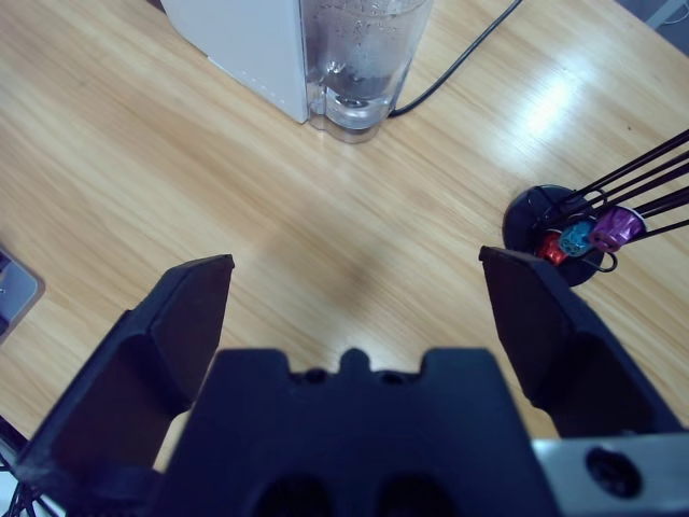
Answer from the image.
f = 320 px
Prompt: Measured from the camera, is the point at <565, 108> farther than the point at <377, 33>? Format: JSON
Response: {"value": true}

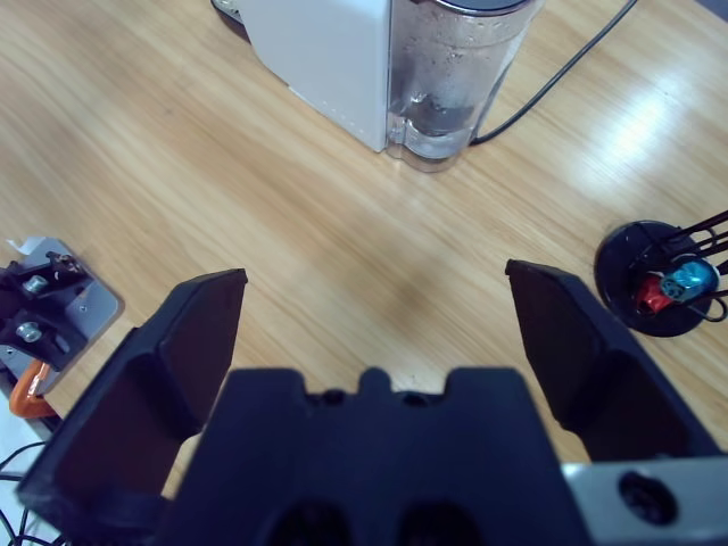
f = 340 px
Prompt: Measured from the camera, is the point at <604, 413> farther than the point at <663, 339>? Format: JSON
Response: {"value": false}

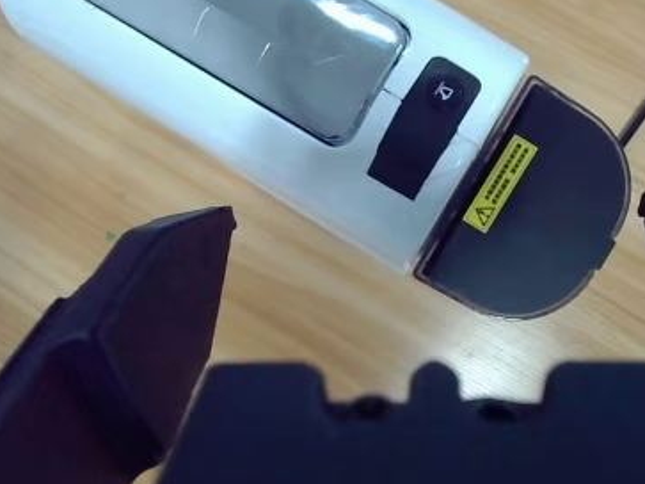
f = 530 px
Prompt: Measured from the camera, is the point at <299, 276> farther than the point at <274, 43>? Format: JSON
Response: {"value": true}

